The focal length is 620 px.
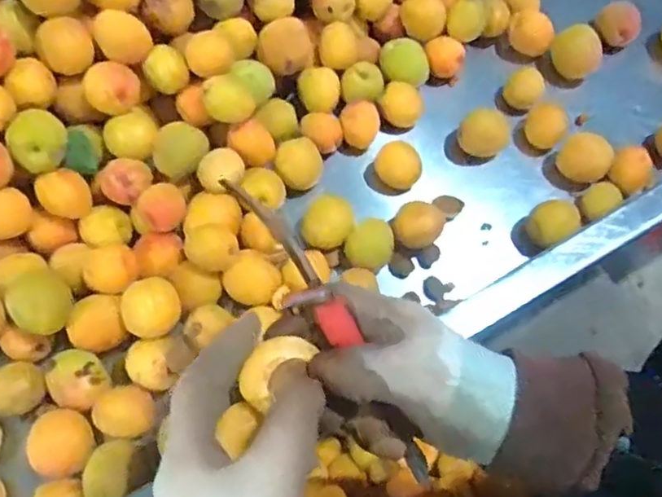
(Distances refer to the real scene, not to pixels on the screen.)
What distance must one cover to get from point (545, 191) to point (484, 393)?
11.23 inches

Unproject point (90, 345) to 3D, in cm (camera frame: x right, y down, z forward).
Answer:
(-17.1, 6.9, 44.7)

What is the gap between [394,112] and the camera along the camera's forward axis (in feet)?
1.738

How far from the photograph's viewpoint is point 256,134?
49.3cm

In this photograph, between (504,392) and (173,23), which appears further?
(173,23)

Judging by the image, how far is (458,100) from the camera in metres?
0.777

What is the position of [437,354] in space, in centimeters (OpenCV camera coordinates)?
(5.3, 5.3, 30.4)

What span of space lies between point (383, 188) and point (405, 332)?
229 mm

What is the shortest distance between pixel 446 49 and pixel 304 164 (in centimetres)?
17.1

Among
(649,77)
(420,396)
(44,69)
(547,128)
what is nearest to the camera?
(420,396)

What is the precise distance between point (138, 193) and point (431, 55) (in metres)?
0.281

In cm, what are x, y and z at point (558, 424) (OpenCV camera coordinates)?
(11.9, 9.2, 31.9)

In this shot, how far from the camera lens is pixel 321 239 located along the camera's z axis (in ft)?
1.560

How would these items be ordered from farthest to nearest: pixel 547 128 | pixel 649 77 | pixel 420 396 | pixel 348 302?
pixel 649 77
pixel 547 128
pixel 348 302
pixel 420 396

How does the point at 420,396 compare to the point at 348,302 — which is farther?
the point at 348,302

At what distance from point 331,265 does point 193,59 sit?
19.2 cm

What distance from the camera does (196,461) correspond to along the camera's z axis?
28.9cm

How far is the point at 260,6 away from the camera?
50.6 cm

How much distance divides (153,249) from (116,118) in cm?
10.5

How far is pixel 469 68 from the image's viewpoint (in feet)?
2.497

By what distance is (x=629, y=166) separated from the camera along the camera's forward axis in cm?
50.1

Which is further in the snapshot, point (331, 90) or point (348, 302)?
point (331, 90)

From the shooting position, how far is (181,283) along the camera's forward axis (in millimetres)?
462
